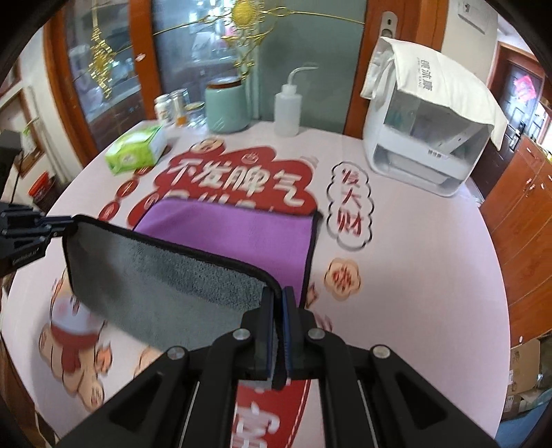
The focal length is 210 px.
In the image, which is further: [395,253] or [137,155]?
[137,155]

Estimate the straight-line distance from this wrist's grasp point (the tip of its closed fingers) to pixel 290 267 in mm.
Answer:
143

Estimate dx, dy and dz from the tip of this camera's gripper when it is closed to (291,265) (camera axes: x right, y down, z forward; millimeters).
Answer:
(17, 1, 143)

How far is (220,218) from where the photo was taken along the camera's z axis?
312mm

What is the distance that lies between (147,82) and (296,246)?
730 mm

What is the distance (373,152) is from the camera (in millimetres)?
372

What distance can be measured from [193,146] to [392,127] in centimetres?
43.8

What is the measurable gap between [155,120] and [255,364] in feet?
2.632

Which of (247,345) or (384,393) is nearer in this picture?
(384,393)

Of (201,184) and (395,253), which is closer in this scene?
(395,253)

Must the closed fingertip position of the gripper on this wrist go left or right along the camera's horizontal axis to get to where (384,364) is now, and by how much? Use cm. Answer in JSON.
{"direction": "right", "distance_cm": 3.7}

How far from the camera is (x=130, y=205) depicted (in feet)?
1.103

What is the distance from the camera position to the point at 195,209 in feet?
1.058

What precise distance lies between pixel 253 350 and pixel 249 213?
26.1 cm

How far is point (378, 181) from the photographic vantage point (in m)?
0.394

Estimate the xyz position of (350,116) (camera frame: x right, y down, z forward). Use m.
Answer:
(0.200, -0.329, 0.486)

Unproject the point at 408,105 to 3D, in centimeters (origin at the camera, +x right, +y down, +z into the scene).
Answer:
(23.7, -23.5, 26.8)

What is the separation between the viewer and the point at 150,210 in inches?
12.63

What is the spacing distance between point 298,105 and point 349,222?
301 mm

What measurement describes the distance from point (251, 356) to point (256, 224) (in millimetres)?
245

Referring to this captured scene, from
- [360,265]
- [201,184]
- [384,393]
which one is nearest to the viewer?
[384,393]

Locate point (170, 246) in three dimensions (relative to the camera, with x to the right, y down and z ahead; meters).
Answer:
(-0.079, 0.007, 0.144)

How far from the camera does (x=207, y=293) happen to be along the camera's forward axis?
14.1cm

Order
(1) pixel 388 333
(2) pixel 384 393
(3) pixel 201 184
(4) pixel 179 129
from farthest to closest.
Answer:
1. (4) pixel 179 129
2. (3) pixel 201 184
3. (1) pixel 388 333
4. (2) pixel 384 393

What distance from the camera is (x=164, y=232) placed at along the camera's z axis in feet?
0.967

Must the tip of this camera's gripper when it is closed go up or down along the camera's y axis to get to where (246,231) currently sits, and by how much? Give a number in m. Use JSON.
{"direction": "up", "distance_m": 0.044}

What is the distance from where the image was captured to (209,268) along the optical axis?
139mm
